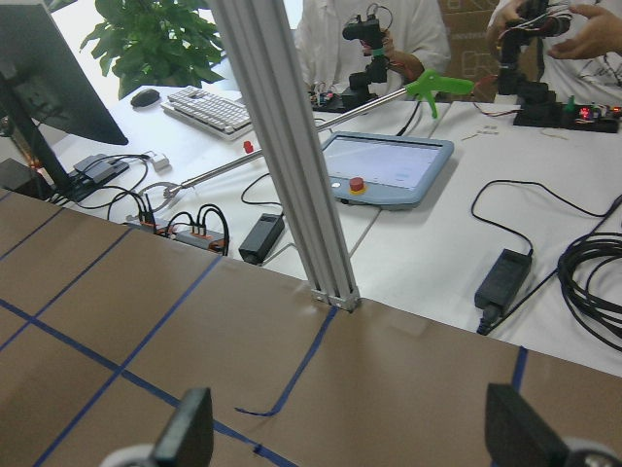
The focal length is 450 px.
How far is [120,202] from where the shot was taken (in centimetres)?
110.0

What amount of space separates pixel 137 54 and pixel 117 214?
203.3 centimetres

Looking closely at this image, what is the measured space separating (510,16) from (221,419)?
48.02 inches

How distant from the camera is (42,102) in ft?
3.64

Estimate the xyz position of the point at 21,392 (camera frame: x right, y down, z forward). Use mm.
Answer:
(-422, 230, 651)

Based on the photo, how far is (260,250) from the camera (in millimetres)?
834

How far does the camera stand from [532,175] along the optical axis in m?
0.86

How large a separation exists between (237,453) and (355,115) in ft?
2.51

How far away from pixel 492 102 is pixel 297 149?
2.675ft

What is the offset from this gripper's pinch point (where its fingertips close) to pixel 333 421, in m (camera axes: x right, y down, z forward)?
(0.012, 0.157, 0.357)

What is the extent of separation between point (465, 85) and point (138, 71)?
2.33 metres

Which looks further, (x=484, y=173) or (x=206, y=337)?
(x=484, y=173)

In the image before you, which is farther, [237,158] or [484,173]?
[237,158]

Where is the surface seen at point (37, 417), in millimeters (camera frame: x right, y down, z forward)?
(-375, 251, 612)

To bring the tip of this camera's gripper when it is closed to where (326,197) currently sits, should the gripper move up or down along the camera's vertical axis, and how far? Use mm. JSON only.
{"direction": "up", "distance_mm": 97}

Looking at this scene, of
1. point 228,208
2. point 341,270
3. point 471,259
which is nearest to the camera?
point 341,270

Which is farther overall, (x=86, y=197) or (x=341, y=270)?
(x=86, y=197)

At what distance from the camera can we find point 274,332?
626mm

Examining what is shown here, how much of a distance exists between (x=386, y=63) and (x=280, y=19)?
2.634 ft

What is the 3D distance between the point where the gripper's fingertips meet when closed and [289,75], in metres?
0.32

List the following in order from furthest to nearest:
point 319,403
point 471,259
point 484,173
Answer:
point 484,173
point 471,259
point 319,403

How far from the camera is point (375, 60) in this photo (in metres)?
1.11

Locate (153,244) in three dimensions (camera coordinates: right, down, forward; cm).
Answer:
(-29.6, 2.1, 83.6)

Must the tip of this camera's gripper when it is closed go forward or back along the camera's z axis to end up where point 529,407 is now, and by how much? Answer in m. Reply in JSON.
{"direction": "back", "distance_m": 0.032}

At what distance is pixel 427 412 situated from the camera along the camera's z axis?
1.642 feet

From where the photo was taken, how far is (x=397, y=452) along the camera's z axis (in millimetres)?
477

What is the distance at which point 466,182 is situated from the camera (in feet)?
2.91
